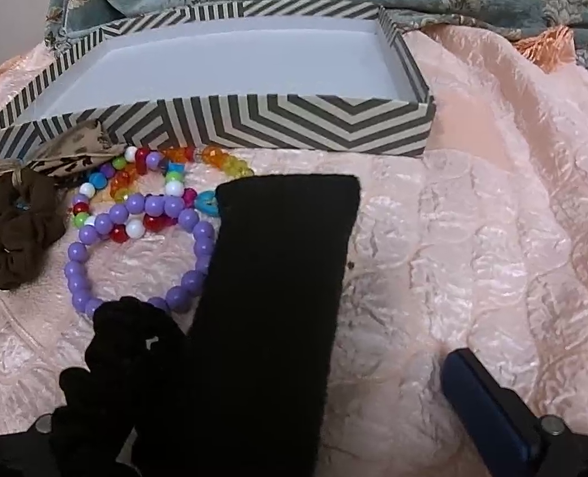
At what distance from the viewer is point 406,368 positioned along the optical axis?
4.03 inches

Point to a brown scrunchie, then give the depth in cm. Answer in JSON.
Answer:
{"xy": [18, 226], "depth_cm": 12.7}

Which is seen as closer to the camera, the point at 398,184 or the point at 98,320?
the point at 98,320

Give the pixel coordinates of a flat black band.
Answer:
(272, 316)

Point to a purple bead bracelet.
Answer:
[86,283]

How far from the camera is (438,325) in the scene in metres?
0.11

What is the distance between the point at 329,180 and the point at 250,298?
5.3cm

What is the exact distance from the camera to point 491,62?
25.7cm

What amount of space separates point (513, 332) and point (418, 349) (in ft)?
0.14

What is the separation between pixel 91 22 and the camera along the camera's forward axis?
397 mm

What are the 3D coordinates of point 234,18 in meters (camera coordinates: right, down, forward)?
(-0.066, -0.242, 0.321)

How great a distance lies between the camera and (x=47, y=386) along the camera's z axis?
0.322 ft

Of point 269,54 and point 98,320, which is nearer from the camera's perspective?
point 98,320

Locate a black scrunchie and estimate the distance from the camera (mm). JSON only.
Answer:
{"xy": [125, 373], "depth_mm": 79}

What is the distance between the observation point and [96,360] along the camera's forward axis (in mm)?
81

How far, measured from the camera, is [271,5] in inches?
12.13

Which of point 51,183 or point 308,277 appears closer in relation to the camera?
point 308,277

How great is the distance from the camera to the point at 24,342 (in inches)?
4.33

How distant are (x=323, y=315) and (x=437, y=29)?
371 millimetres

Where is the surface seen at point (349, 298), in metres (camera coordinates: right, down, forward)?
(0.020, 0.022, 0.125)

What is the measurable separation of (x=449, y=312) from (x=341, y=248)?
0.05 meters
